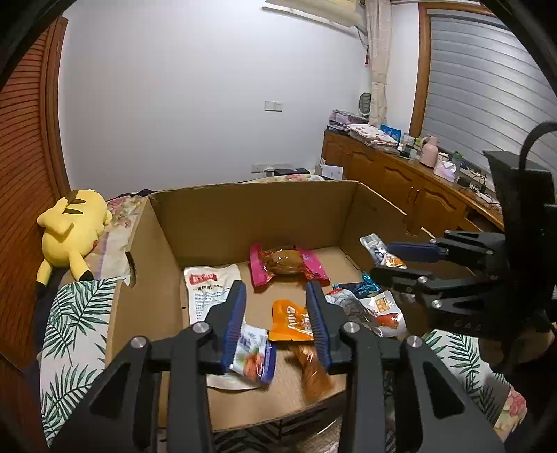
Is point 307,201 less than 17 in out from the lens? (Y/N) Y
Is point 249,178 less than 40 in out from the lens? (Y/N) N
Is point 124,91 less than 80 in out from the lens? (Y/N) Y
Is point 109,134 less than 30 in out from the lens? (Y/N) N
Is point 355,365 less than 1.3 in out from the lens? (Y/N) N
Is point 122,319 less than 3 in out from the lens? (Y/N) N
